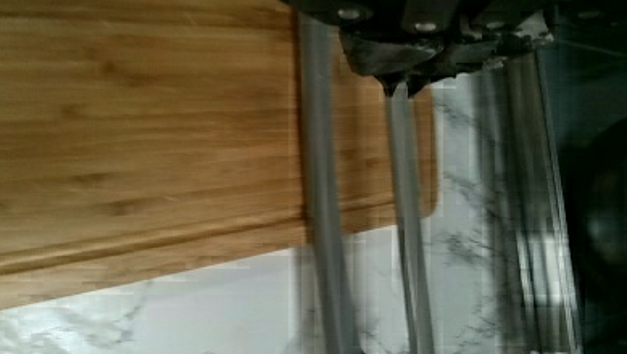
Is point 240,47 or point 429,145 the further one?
point 429,145

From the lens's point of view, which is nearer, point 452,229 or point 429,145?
point 429,145

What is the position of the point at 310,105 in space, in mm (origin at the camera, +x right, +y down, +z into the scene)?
(-2, -43, 298)

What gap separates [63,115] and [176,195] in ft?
0.22

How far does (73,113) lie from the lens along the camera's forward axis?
0.24 metres

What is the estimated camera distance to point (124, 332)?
255mm

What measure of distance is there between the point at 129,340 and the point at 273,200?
0.10 m

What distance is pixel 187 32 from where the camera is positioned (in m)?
0.28

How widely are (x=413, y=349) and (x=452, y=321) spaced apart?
0.13 m

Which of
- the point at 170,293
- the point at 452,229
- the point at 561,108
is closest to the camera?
the point at 170,293

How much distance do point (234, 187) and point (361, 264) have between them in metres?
0.11

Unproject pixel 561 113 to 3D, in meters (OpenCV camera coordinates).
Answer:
(0.207, -0.053, 0.415)

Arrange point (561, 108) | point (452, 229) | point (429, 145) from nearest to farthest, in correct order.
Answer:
point (429, 145), point (452, 229), point (561, 108)

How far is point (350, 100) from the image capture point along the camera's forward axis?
32.7 centimetres

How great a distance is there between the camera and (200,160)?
27.0 cm

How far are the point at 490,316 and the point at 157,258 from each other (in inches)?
10.41

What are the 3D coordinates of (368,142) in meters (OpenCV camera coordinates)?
(0.036, -0.023, 0.330)

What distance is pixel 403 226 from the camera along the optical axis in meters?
0.25

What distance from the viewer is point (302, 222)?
296 millimetres

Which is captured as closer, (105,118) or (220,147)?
(105,118)

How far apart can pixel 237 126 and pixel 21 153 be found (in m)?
0.11

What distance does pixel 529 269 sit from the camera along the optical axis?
0.38 m

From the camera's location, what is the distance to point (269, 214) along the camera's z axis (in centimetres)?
28.6
